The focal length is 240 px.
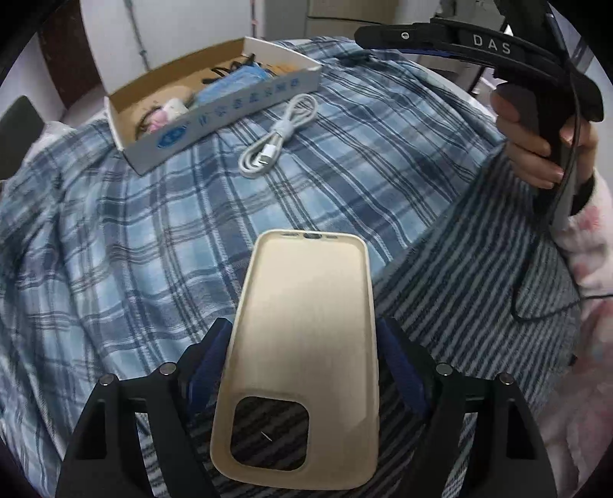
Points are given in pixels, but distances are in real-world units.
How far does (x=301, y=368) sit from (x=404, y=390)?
0.157ft

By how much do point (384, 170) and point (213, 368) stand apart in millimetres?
204

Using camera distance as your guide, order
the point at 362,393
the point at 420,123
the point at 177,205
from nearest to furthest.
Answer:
the point at 362,393 < the point at 177,205 < the point at 420,123

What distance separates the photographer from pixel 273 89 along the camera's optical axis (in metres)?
0.20

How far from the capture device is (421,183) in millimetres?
199

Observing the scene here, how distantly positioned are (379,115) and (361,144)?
0.07 m

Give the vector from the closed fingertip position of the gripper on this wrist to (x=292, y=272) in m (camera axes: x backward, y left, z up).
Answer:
(-0.002, 0.007, 0.027)

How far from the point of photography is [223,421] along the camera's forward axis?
0.08 metres

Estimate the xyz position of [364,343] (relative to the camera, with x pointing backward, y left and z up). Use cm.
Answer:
(-10.7, -2.9, -4.1)

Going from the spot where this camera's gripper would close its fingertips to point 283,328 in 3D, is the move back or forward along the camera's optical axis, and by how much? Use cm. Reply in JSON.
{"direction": "back", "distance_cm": 1.8}

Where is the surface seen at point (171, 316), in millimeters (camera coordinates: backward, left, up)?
(-135, 90, -39)

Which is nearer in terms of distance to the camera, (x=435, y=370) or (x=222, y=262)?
(x=435, y=370)

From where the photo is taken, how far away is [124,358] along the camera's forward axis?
0.12 metres

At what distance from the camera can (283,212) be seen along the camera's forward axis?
0.17 m

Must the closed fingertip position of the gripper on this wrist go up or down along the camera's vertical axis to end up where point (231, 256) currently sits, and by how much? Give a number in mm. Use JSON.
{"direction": "up", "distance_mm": 36}

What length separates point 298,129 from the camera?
214 mm

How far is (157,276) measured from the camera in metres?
0.14

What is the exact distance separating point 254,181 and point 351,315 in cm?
12.9

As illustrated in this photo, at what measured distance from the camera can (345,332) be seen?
4.37 inches

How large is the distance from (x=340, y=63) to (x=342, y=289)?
38.8cm

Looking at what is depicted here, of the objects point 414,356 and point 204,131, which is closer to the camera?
point 414,356

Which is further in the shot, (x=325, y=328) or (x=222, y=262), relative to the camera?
(x=222, y=262)

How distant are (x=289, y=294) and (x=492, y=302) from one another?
0.14 m

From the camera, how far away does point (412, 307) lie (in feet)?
0.42

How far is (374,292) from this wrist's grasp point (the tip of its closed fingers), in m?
0.04

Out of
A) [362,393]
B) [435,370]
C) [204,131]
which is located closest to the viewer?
[435,370]

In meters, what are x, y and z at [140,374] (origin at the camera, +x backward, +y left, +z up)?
(-0.113, 0.109, -0.076)
